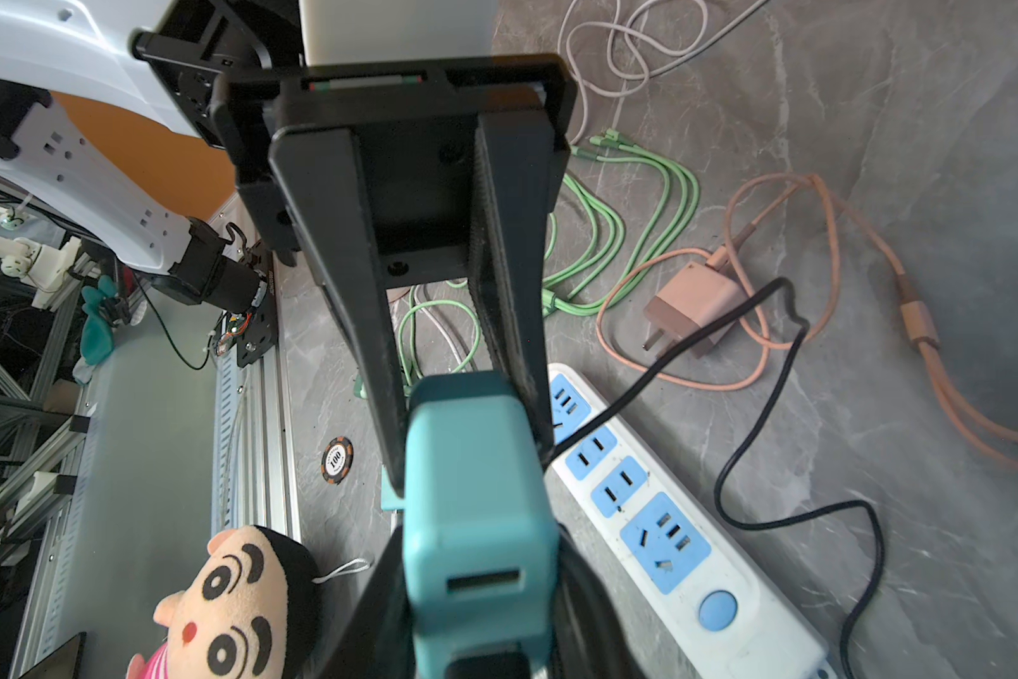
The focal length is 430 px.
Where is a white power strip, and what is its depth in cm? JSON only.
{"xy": [752, 647], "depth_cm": 19.5}
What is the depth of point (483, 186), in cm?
11.1
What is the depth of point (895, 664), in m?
0.190
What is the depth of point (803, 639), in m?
0.188
